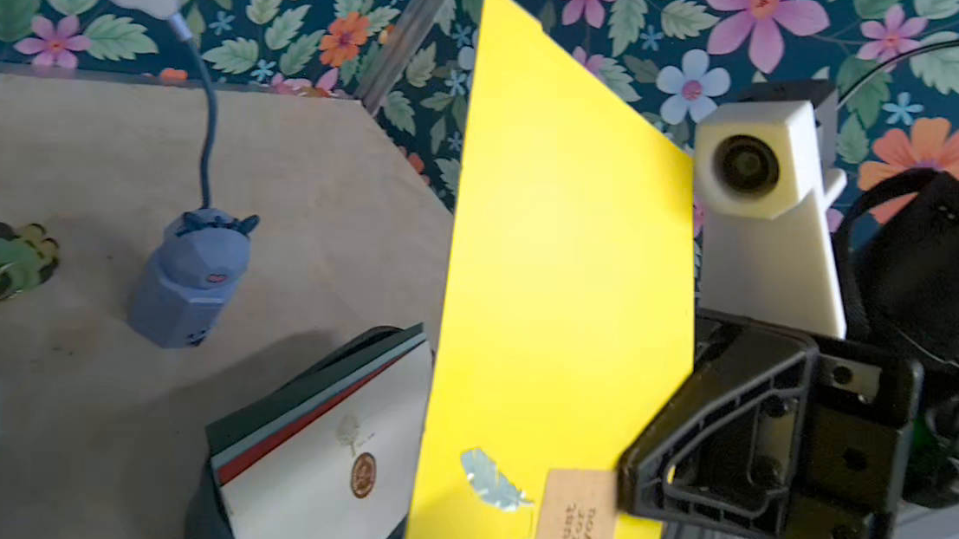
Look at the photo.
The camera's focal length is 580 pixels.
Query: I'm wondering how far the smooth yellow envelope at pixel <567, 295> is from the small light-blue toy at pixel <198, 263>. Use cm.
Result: 31.9 cm
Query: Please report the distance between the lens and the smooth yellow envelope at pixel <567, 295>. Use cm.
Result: 14.8 cm
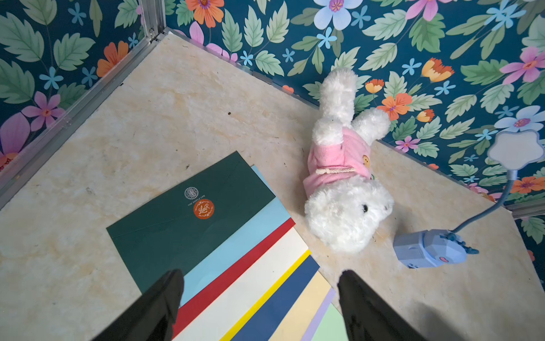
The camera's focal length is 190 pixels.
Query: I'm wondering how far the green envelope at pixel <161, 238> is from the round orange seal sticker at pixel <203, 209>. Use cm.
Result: 6.6 cm
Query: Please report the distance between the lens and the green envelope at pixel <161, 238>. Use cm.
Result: 26.5 cm
